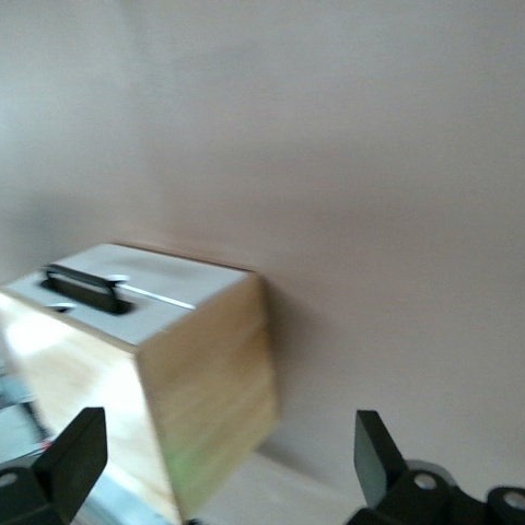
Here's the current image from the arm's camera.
sideways move needed to align with the handle located at (93, 290) (mm)? A rough figure will do. Format: JSON Positive means left.
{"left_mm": 189}

How far is the handle located at (93, 290) from where the picture was taken (mm)? A rough figure will do. Format: JSON
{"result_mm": 505}

